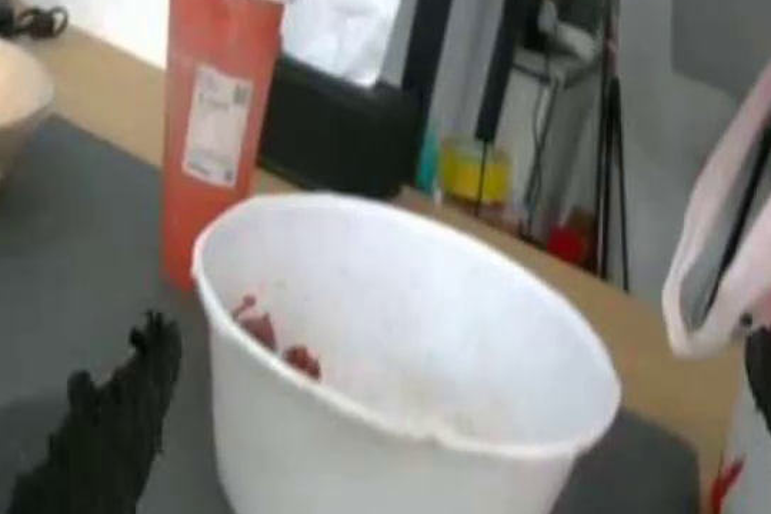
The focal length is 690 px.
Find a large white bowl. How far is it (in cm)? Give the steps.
Location: (403, 480)
Edges: (199, 292), (551, 509)
Span in pixels = sqrt((551 - 199)^2 + (509 - 292)^2) = 414 px
Physical span ≈ 18.6 cm
Depth = focal length * physical span / span in pixels = 690 * 18.6 / 414 = 31.0 cm
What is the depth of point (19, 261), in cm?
48.9
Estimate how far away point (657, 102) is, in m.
3.108
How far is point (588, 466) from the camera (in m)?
0.505
